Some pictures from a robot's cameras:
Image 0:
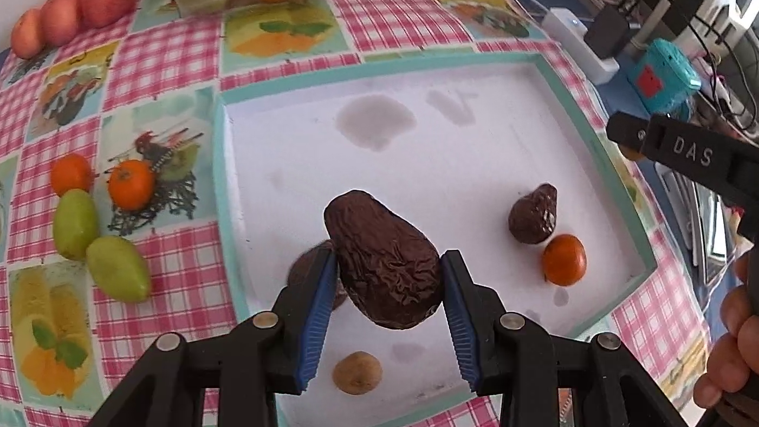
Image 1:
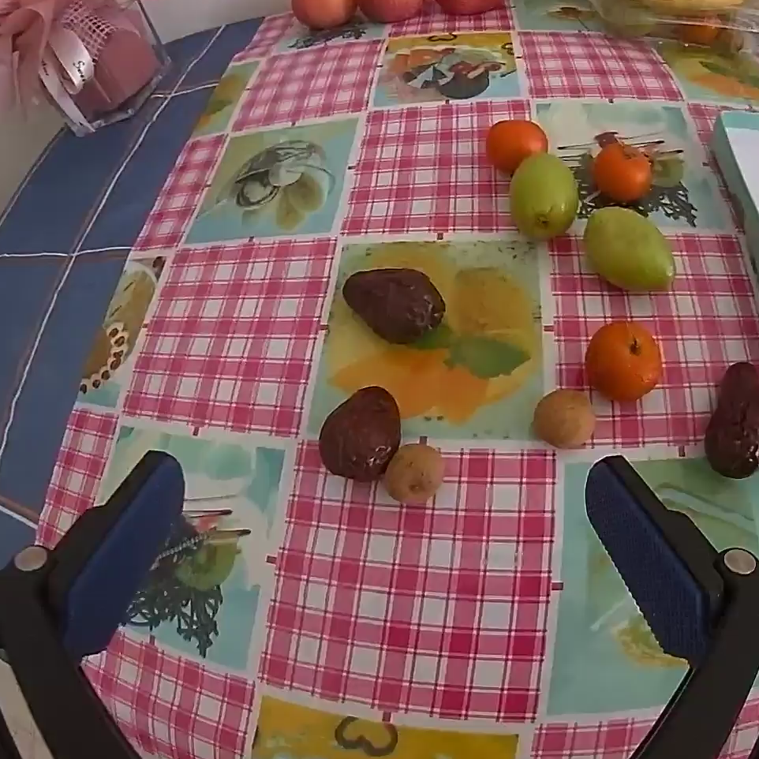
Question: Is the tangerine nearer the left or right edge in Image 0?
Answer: Left

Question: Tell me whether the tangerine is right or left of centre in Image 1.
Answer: Right

